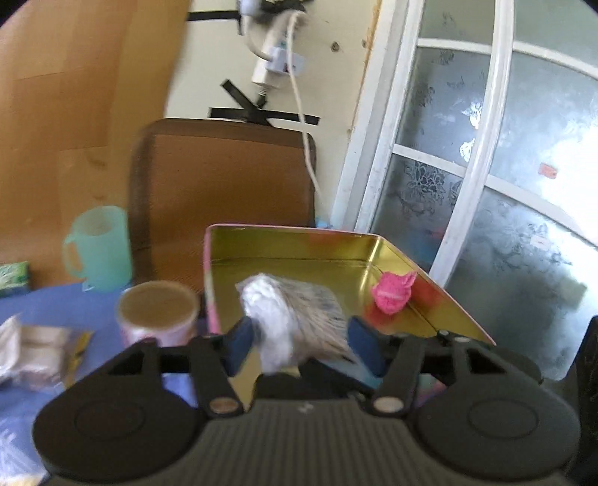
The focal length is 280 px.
am i right that the point at [253, 48] is further from camera than the point at [122, 203]
=> No.
Is the distance from the camera to the point at [369, 471] smaller than the distance from the camera to the point at [355, 129]?
=> Yes.
is the point at [263, 411] further away than 2 centimetres from cam
=> Yes.
Give the range difference of the point at [287, 192] relative to the point at [533, 329]. In cm, please. Number only.
=> 17.7
Checking: how far is the point at [122, 203] from the point at [287, 192]? In cm, please. Number only.
=> 29.9
